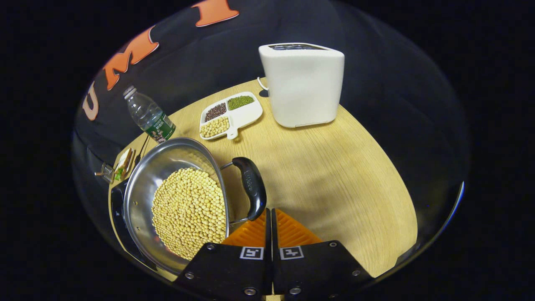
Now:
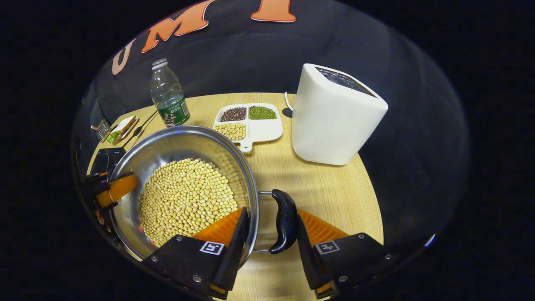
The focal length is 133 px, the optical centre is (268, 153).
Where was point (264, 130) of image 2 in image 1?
[245, 115]
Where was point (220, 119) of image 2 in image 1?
[204, 121]
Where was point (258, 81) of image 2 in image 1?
[228, 77]
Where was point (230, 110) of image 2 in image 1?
[211, 110]
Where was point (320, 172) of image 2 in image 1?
[310, 135]
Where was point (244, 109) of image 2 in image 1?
[223, 104]
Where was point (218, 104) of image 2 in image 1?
[200, 109]
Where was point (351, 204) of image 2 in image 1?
[354, 158]
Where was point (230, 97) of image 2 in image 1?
[208, 99]
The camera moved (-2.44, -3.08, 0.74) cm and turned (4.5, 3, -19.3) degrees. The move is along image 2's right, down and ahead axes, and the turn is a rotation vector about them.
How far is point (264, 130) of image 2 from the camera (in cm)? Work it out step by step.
In image 1: (245, 115)
Lens distortion: too large to triangulate
Depth: about 26.1 cm
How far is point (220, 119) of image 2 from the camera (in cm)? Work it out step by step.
In image 1: (204, 121)
Lens distortion: too large to triangulate
Depth: about 29.5 cm
